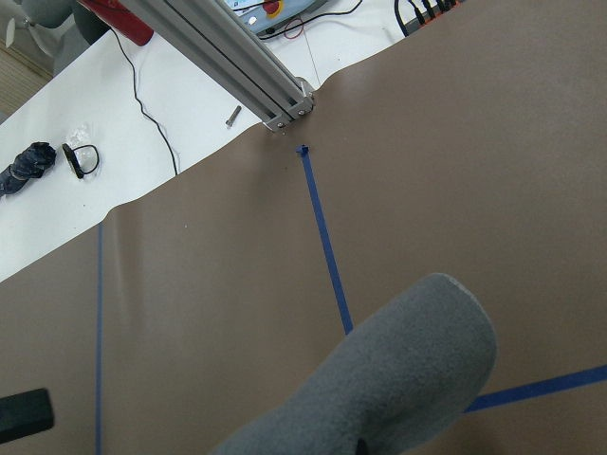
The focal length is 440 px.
Report the depth value at the point at column 136, row 245. Roughly is fine. Answer: Roughly 673 mm.
Where along the depth axis is the point at column 46, row 209, counting from the camera? Roughly is fine. Answer: Roughly 1067 mm.
Nearer to camera: the point at column 248, row 179, or the point at column 57, row 262? Answer: The point at column 248, row 179.
Which of the point at column 121, row 170 and the point at column 325, row 202 is at the front, depth-wise? Answer: The point at column 325, row 202.
Using depth, how far is the point at column 46, row 209 from the point at column 121, row 170? Roughly is fine. Answer: Roughly 273 mm.
Where along the depth axis is the point at column 405, row 68, counting from the camera? Roughly is fine. Answer: Roughly 507 mm.
